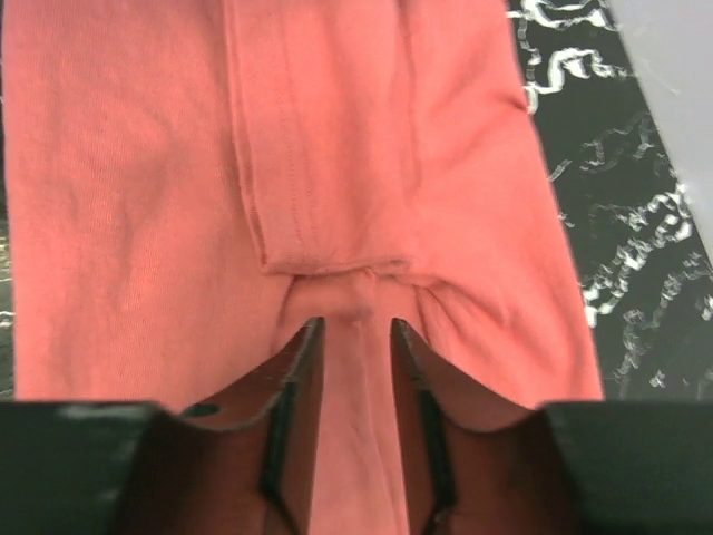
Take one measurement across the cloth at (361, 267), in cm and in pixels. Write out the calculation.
Physical span: about 23.6 cm
Opposite edges: (12, 267), (573, 267)
Apparent span = 573 - 12 = 561 px
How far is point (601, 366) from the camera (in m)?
0.265
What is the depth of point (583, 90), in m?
0.302
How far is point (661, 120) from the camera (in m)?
0.347
